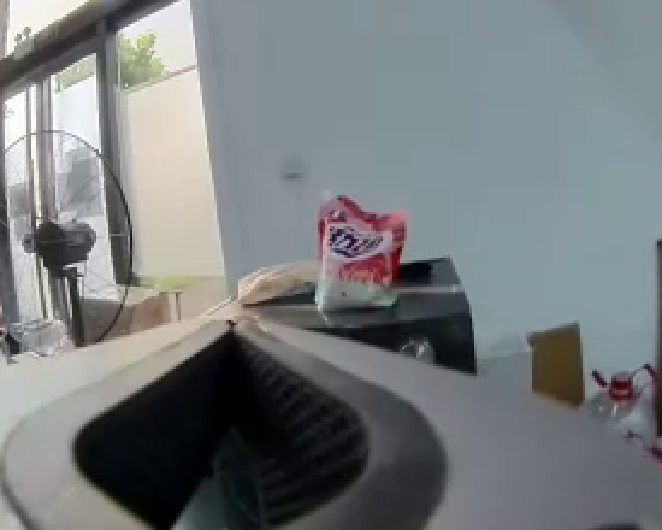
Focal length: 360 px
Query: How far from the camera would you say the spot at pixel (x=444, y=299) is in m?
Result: Roughly 0.78 metres.
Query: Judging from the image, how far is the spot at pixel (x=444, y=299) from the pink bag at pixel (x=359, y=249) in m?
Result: My estimate is 0.20 metres.
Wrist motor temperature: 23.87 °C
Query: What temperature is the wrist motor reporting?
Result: The wrist motor is reporting 23.87 °C.
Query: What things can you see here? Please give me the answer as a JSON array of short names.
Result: ["fan", "windows", "red and white pouch", "black box-like object", "brown cardboard piece", "clear container with red cap", "pale wall", "grey and black foreground part"]
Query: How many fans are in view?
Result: Just one
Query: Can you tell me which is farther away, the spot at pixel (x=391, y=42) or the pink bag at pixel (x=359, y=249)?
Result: The spot at pixel (x=391, y=42).
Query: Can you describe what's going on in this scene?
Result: This is an indoor space with a plain pale wall and tall dark-framed windows on the left, where a large round fan stands. A red and white pouch sits on a black box-like object near the middle, and a clear container with a red cap is at the right. A grey and black part with a dark opening fills the foreground.
